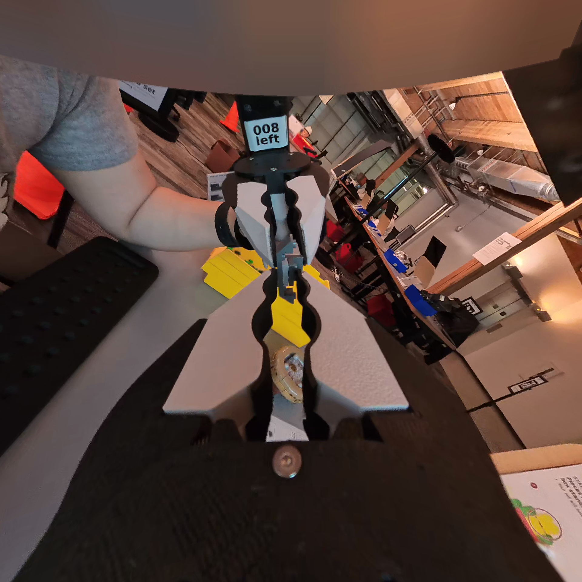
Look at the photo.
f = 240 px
Taking point <367, 344> as the reference, point <189, 168> is farther away by 2.34 m.
The camera sees the black perforated mat seen at <63, 299> at a depth of 0.28 m.
The range from the camera to point <568, 74> is 2.00 m.
The actual distance between point <333, 355> and the black perforated mat seen at <63, 299> is close to 0.34 m.
Of point <333, 355> and point <46, 519>, nearest the camera position is point <333, 355>.
From the lens, point <35, 139> is about 0.24 m away.
By my estimate, point <574, 104> is 2.12 m from the camera.
